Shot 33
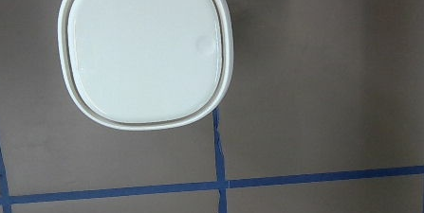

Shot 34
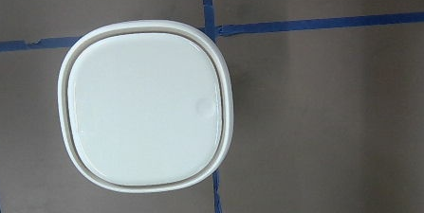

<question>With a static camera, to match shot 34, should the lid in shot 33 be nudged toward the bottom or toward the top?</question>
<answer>toward the bottom</answer>
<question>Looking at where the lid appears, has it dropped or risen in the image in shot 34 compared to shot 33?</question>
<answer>dropped</answer>
